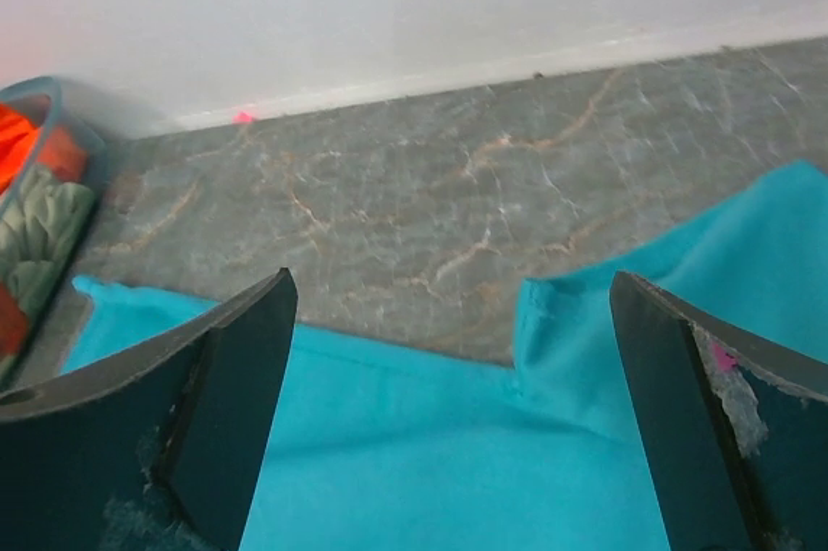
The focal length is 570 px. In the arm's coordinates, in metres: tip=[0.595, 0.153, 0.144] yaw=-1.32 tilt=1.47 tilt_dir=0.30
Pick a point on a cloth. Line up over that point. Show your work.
Cloth: pixel (403, 450)
Going straight down, the gripper lands at: (578, 401)
Gap right in the image ≈ -0.086 m
Gap up in the image ≈ -0.011 m
Image right, in the arm's axes = (cos(yaw), sin(yaw)) = (cos(-1.32), sin(-1.32)) = (0.248, -0.969)
Image up, in the arm's axes = (-sin(yaw), cos(yaw)) = (0.969, 0.248)
Move = gap right × image right + gap up × image up = -0.086 × (0.248, -0.969) + (-0.011) × (0.969, 0.248) = (-0.032, 0.081) m
Target = tip + move = (0.595, 0.153) + (-0.032, 0.081) = (0.563, 0.234) m
Distance to move = √((-0.032)² + 0.081²) = 0.087 m
Lined up to begin with (within 0.02 m)? 0.087 ≥ 0.02, so no
